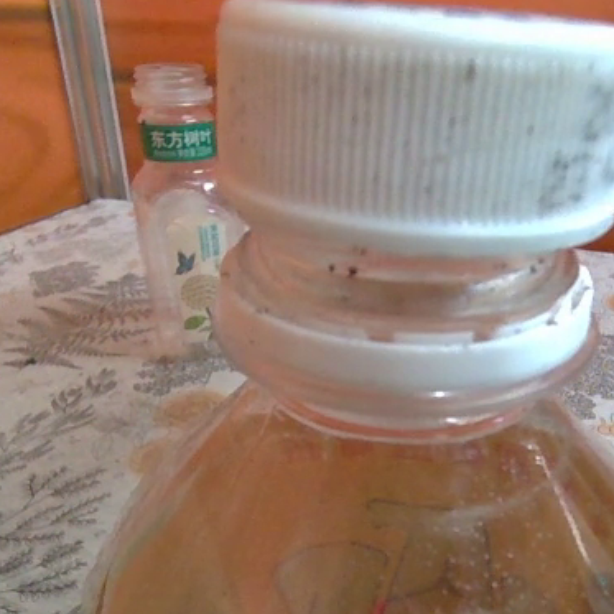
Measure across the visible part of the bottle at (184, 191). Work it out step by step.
Physical size ≈ 15.2 cm
Edges: (166, 64), (207, 343)
Size in pixels = sqrt((207 - 166)^2 + (343 - 64)^2) = 282 px
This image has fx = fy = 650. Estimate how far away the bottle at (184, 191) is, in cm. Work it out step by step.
Distance from the camera = focal length * physical size / size in pixels = 650 * 15.2 / 282 = 35.0 cm
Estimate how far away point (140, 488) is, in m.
0.285
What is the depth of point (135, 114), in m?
0.701
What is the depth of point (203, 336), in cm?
38.3
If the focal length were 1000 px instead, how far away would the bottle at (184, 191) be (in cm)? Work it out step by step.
Distance from the camera = focal length * physical size / size in pixels = 1000 * 15.2 / 282 = 53.9 cm
